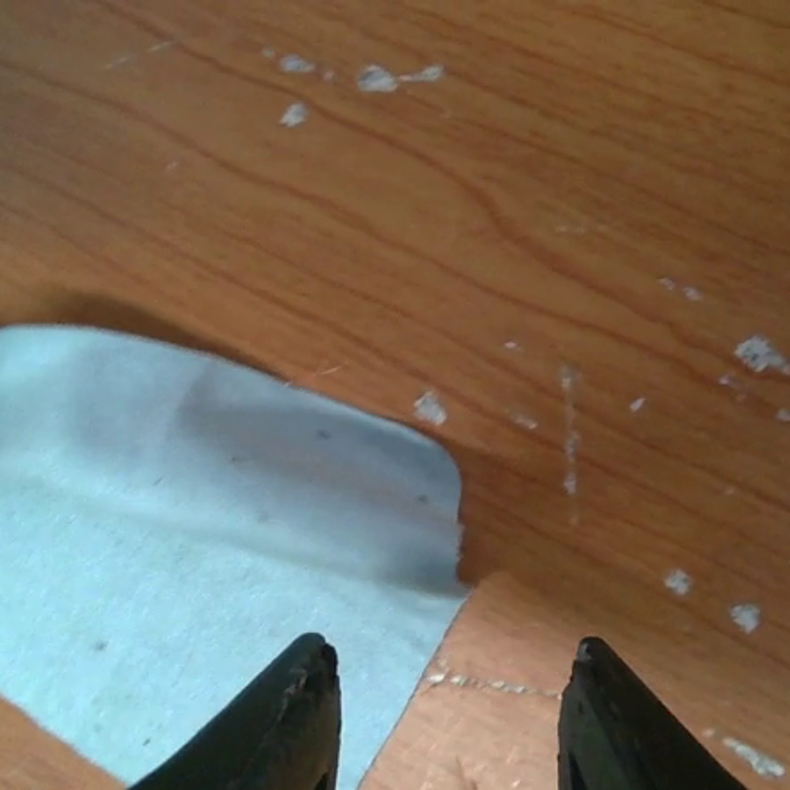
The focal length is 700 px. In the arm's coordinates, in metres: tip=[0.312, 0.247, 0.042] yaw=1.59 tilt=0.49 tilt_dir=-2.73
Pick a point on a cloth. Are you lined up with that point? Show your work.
Cloth: pixel (115, 517)
Going straight down, the gripper lands at: (488, 602)
Error right in the picture ≈ -0.076 m
Error up in the picture ≈ 0.013 m
Picture right, in the arm's axes = (cos(yaw), sin(yaw)) = (cos(1.59), sin(1.59)) = (-0.019, 1.000)
Picture up, in the arm's axes = (-sin(yaw), cos(yaw)) = (-1.000, -0.019)
Move = error right * picture right + error up * picture up = -0.076 * (-0.019, 1.000) + 0.013 * (-1.000, -0.019) = (-0.012, -0.076) m
Target = tip + move = (0.312, 0.247) + (-0.012, -0.076) = (0.300, 0.171) m
Length of the move = sqrt((-0.012)^2 + (-0.076)^2) = 0.077 m
Lined up (within 0.02 m)? 0.077 >= 0.02, so no
